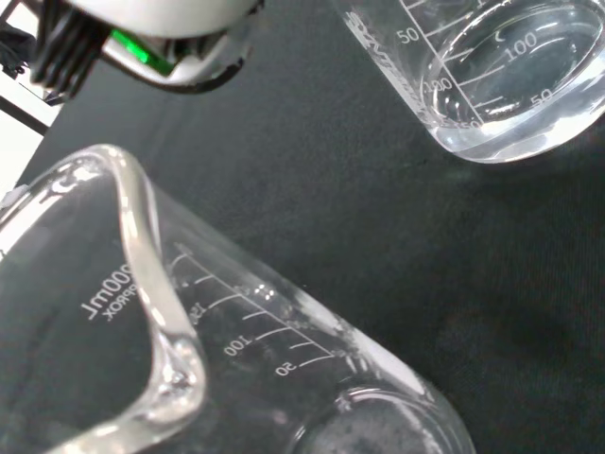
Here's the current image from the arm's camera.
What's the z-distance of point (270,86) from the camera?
0.312 m
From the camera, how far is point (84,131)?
0.495 m
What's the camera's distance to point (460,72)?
0.155 m
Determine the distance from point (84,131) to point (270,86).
0.249 m
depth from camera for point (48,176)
0.108 m
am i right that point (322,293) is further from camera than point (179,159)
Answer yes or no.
no
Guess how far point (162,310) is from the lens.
0.067 m
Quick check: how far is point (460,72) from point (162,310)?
0.118 m
